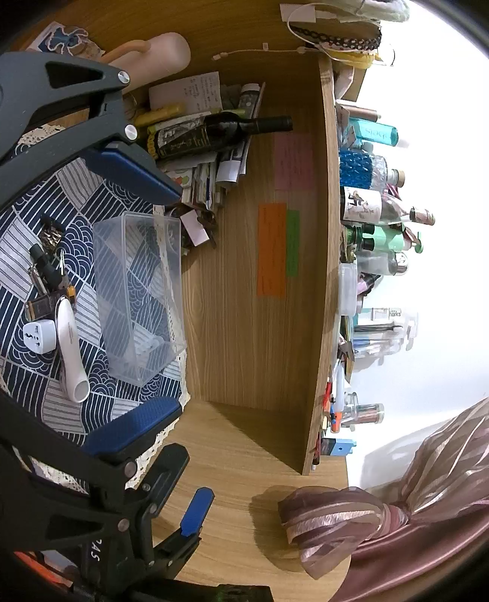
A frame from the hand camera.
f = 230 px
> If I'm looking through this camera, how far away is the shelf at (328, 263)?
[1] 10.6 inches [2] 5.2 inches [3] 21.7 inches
1
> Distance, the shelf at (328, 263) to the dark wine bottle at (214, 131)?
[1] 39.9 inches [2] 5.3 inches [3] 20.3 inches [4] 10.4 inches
4
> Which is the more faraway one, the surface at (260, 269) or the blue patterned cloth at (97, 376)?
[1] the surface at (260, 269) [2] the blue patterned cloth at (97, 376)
1
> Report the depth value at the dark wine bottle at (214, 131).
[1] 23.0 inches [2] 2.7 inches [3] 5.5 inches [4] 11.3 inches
4
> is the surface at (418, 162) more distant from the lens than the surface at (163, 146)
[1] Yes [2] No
1
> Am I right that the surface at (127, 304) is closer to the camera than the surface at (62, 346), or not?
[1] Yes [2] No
2
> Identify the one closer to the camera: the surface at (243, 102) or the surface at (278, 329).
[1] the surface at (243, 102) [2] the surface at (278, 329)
1
